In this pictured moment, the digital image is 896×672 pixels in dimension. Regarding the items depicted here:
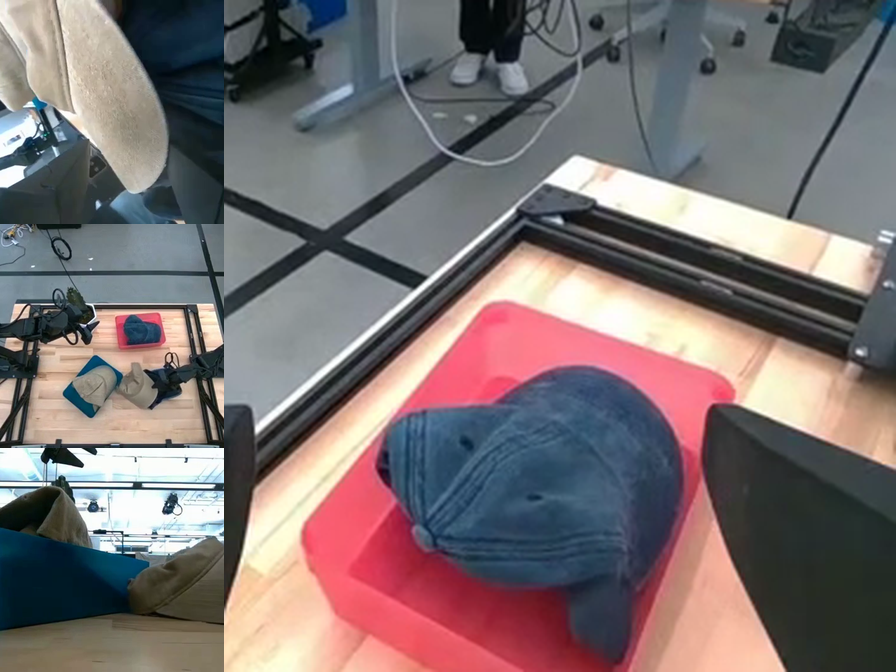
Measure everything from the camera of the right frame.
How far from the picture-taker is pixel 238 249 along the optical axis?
217.9 cm

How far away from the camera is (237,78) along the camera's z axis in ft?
9.61

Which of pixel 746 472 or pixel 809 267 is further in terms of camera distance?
pixel 809 267

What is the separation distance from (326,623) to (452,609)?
2.97 inches

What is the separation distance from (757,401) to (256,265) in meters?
1.84

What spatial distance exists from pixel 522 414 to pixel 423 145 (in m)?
2.47

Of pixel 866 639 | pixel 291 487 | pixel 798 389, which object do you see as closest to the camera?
pixel 866 639

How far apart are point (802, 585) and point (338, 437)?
49.6 cm

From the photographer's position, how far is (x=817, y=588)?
8.9 cm

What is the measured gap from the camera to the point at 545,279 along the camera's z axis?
0.72 metres

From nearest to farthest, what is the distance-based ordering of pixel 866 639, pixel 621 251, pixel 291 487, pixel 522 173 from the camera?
pixel 866 639
pixel 291 487
pixel 621 251
pixel 522 173

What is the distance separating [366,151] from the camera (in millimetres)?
2698

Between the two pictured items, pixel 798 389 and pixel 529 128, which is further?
pixel 529 128

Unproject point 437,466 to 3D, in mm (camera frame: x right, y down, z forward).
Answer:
(-70, 73, 428)

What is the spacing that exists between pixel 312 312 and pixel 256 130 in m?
1.15

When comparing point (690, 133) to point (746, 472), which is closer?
point (746, 472)

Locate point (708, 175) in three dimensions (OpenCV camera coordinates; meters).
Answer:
(0.490, -0.550, 2.726)

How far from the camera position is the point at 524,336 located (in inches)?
23.94

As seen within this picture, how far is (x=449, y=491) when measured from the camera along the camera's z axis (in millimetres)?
423

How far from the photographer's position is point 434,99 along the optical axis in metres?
3.06

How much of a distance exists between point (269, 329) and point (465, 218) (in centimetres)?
76.4

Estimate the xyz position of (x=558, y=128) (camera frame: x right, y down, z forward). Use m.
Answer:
(-0.019, -0.795, 2.948)

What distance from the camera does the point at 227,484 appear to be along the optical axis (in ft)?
0.28
